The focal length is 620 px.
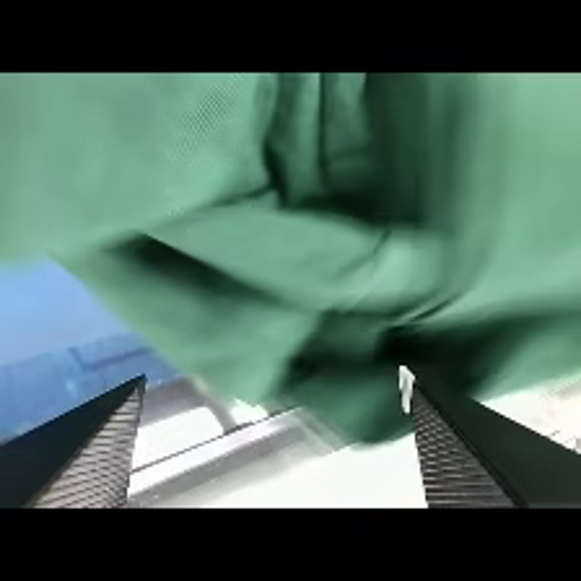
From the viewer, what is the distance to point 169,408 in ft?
1.008

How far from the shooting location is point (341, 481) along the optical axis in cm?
38.4

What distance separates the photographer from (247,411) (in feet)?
1.090

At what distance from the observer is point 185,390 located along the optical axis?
0.309 metres

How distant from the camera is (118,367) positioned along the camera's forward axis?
0.280 meters

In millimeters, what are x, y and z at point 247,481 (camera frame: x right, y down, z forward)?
(-13, 99, 342)

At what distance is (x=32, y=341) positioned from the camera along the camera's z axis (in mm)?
250

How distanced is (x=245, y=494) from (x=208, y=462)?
2.8 centimetres

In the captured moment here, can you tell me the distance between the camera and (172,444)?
314 mm

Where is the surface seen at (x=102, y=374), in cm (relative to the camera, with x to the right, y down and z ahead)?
(-7.5, 3.3, 27.8)

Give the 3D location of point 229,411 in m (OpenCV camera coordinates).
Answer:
(-0.022, 0.058, 0.326)

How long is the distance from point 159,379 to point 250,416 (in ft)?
0.197

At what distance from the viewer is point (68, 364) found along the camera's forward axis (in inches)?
10.47

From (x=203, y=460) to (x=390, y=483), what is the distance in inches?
5.74

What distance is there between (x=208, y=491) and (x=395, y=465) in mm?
139

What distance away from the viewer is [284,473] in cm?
35.4

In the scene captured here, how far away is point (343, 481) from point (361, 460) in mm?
17

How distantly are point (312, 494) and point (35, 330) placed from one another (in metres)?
0.198
